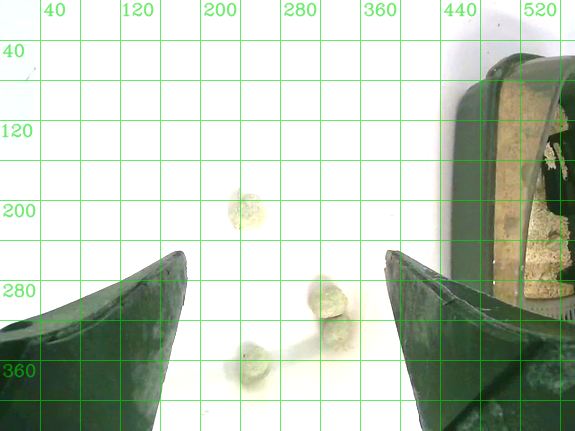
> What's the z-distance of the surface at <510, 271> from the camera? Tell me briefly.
The surface at <510, 271> sits about 35.9 cm away.
